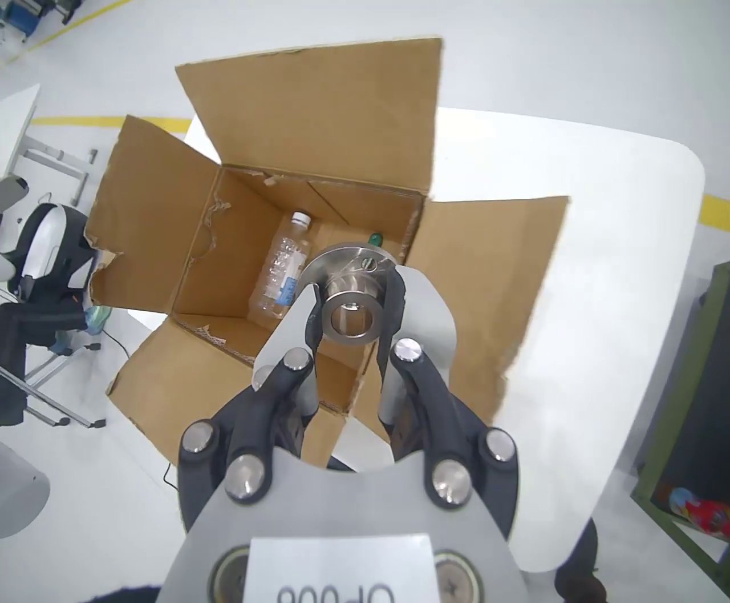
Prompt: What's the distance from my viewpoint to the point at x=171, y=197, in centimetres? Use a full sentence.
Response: Relative to the camera, the point at x=171, y=197 sits at a depth of 34.9 cm.

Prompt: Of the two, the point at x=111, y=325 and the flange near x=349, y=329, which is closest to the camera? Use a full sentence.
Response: Between the flange near x=349, y=329 and the point at x=111, y=325, the nearer to the camera turns out to be the flange near x=349, y=329.

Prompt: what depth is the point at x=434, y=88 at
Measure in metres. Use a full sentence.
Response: The z-distance from the camera to the point at x=434, y=88 is 0.193 m.

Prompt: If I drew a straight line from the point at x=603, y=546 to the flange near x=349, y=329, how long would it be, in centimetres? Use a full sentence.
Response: From the point at x=603, y=546 to the flange near x=349, y=329 it is 121.1 cm.

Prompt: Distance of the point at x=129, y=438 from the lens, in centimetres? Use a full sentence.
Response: The camera is separated from the point at x=129, y=438 by 148.6 cm.

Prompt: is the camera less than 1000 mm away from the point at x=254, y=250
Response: yes

